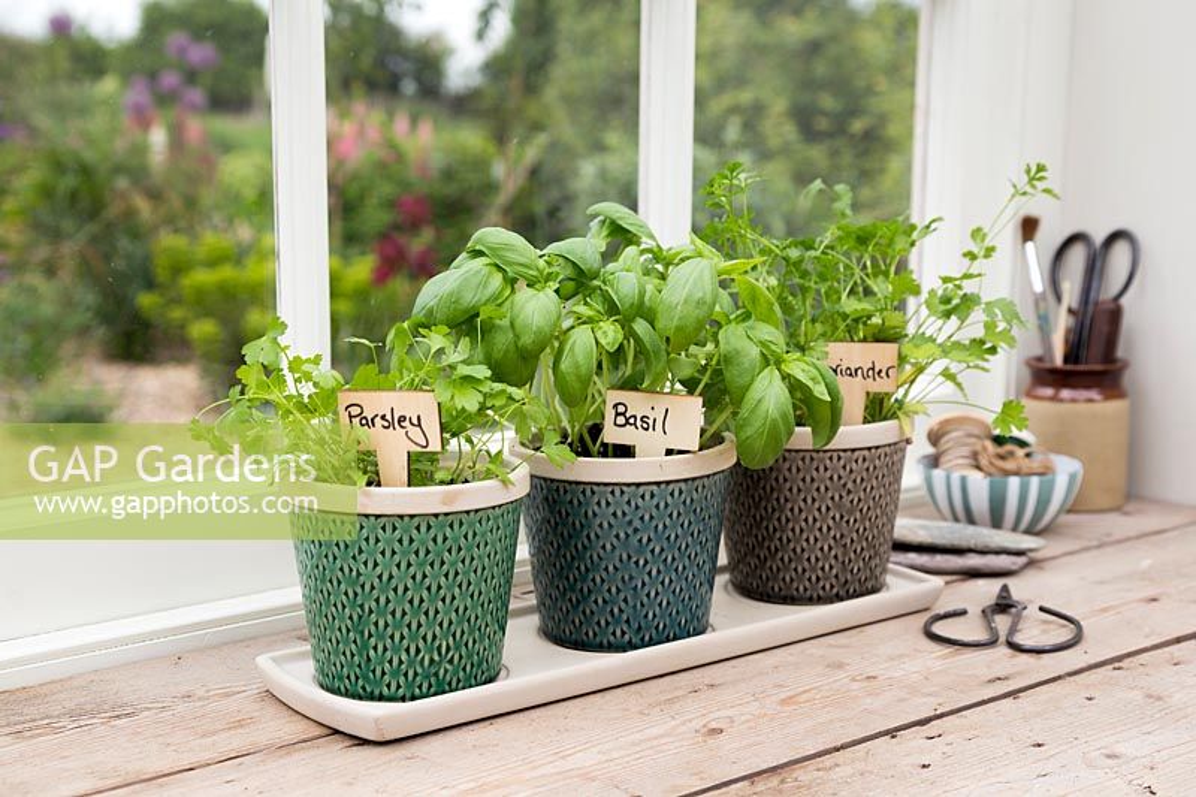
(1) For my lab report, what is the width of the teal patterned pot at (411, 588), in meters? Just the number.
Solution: 0.140
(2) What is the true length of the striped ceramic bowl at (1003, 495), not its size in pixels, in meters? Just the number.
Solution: 0.122
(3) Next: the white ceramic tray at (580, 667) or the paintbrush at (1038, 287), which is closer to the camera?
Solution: white ceramic tray
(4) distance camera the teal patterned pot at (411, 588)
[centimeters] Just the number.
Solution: 117.6
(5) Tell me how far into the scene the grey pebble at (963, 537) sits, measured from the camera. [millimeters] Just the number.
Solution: 1553
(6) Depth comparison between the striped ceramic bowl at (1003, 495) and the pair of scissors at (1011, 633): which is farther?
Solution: striped ceramic bowl
